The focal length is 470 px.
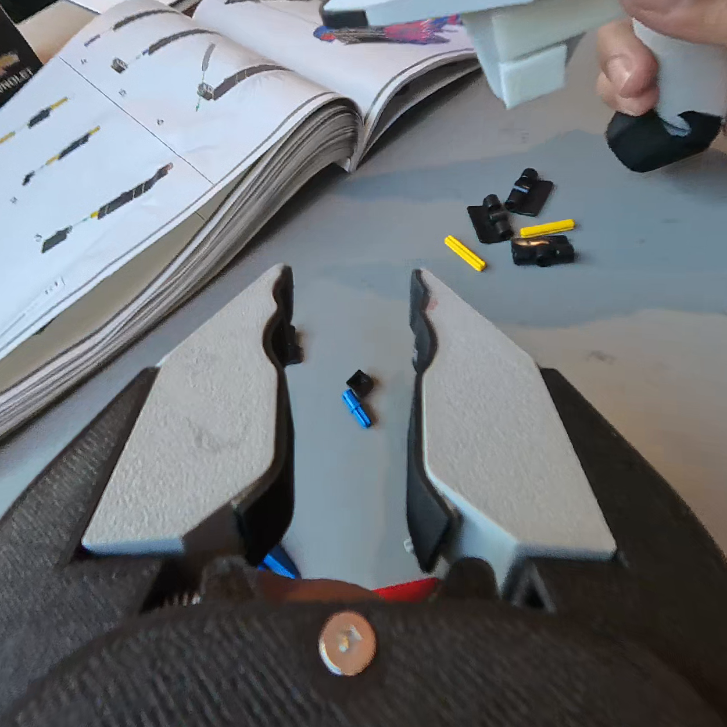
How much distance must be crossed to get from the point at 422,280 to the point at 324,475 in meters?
0.09

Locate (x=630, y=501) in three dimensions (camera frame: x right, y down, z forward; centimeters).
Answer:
(3.9, 2.0, 7.2)

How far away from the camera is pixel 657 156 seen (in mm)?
191

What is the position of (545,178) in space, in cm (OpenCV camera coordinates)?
(9.0, -9.3, 22.6)

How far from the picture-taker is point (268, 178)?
0.21 m

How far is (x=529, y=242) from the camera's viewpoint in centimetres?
20.4

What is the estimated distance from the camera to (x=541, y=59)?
0.461ft

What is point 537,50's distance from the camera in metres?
0.14

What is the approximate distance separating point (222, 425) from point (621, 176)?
22.7 cm

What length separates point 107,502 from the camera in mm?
70

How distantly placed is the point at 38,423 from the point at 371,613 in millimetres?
205

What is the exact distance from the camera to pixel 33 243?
22.5cm

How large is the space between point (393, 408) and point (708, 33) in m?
0.15

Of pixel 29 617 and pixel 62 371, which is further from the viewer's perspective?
pixel 62 371

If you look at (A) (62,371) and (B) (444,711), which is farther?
(A) (62,371)

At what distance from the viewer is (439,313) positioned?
109 mm

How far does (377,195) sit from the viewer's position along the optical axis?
23.8 centimetres

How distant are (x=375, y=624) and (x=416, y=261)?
0.18 metres

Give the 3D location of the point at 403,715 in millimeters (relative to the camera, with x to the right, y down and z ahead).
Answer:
(4, 33, 49)

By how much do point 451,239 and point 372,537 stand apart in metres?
0.13
